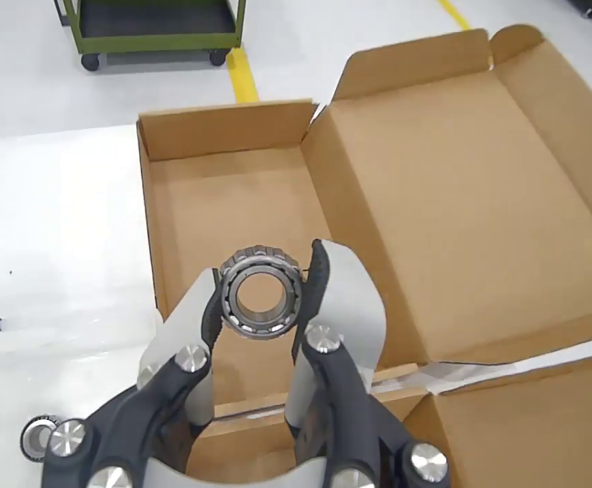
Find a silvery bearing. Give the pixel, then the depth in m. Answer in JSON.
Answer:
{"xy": [261, 327], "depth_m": 0.123}

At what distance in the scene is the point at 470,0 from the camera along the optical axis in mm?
2035

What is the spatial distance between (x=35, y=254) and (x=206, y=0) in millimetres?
1436

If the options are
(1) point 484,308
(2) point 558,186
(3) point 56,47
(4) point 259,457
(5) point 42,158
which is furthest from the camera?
(3) point 56,47

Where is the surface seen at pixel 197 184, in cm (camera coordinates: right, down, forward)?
(-12.0, -7.1, 38.7)

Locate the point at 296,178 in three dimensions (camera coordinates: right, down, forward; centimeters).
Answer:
(-0.2, -8.1, 41.7)

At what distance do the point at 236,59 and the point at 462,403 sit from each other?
4.889 ft

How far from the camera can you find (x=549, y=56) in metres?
0.382

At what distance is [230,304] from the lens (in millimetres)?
120

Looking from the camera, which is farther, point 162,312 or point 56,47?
point 56,47

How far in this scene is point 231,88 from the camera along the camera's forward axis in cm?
130.5

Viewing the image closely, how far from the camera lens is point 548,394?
0.232m

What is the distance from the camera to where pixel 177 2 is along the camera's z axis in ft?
4.243

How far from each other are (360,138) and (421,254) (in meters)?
0.146

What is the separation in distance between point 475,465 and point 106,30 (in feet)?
5.132

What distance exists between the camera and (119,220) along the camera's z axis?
1.150 feet

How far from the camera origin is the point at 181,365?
7.8cm

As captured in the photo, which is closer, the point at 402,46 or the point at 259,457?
the point at 259,457
